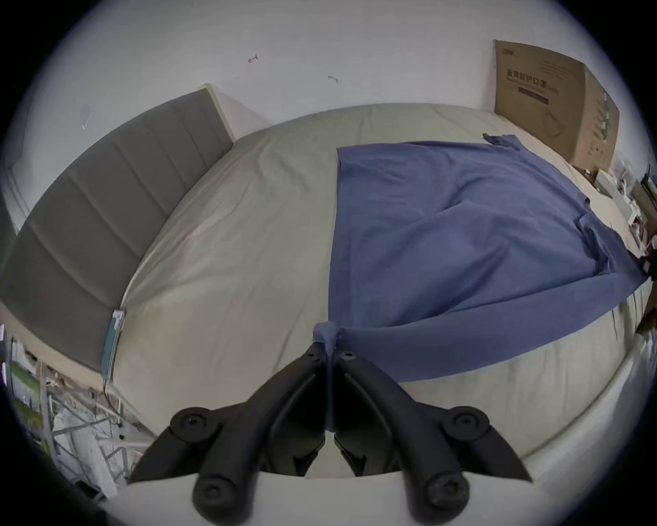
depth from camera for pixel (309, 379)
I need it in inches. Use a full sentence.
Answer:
Pixel (309, 379) is at a depth of 2.9 inches.
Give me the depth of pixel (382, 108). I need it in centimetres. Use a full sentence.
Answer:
In camera coordinates, pixel (382, 108) has a depth of 63.4 centimetres.
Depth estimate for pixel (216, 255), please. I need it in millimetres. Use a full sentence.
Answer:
Pixel (216, 255) sits 267 millimetres from the camera.
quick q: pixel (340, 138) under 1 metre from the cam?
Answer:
yes
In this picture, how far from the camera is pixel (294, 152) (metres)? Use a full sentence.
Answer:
Looking through the camera, pixel (294, 152) is about 0.447 metres away.
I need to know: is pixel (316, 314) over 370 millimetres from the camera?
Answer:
no
